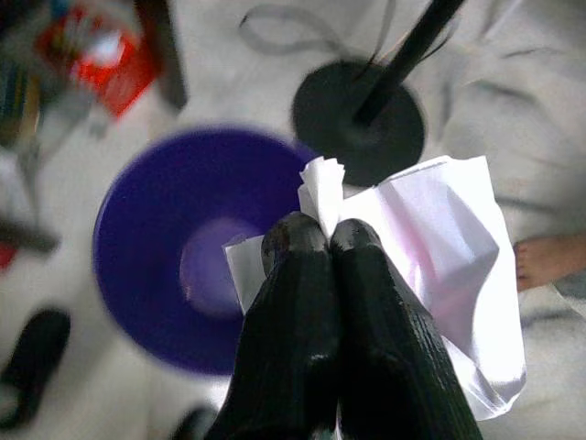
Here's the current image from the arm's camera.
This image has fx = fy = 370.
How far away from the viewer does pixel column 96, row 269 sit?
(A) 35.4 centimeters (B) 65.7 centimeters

A

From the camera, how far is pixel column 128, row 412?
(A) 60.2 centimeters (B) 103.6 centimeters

A

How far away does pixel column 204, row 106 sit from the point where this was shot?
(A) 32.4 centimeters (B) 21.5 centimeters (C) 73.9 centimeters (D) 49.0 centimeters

C

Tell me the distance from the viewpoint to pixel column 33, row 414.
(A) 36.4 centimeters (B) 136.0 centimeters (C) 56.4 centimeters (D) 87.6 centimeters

C

